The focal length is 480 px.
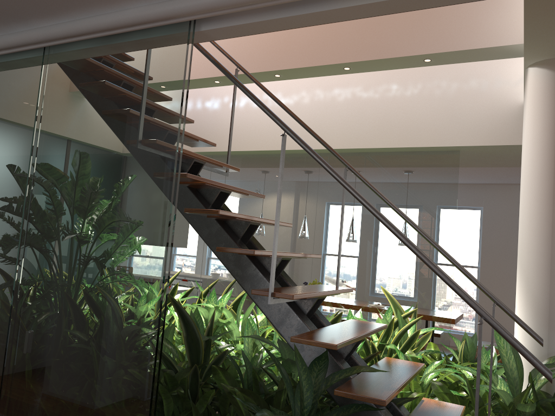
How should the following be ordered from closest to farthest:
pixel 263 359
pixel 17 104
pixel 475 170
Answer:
1. pixel 17 104
2. pixel 263 359
3. pixel 475 170

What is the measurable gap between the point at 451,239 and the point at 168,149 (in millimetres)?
2613

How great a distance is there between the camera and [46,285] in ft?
7.35

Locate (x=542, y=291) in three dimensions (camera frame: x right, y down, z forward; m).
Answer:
(1.45, 0.46, 2.64)

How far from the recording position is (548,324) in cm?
260

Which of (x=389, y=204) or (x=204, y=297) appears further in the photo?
(x=204, y=297)

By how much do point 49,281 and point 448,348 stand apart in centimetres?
274

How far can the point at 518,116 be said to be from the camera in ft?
11.6

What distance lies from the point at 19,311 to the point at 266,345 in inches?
53.1

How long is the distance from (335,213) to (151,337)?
2592 millimetres

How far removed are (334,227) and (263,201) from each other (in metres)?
0.77

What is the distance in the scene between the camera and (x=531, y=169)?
9.04ft

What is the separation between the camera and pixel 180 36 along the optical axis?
2039 mm

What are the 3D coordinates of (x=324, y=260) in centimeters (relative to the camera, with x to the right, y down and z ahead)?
(42, 47, 426)

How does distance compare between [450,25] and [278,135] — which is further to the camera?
[278,135]

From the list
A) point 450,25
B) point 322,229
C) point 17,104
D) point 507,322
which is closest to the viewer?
point 17,104

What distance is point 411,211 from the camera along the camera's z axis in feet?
13.0

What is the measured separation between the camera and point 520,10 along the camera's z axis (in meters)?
2.90

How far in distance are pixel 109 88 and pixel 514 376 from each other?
251 cm

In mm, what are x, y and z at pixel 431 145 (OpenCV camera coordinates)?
(1220, -491, 3802)

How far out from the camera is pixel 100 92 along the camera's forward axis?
2224 millimetres

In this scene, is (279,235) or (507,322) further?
(507,322)

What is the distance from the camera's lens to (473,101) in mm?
3697
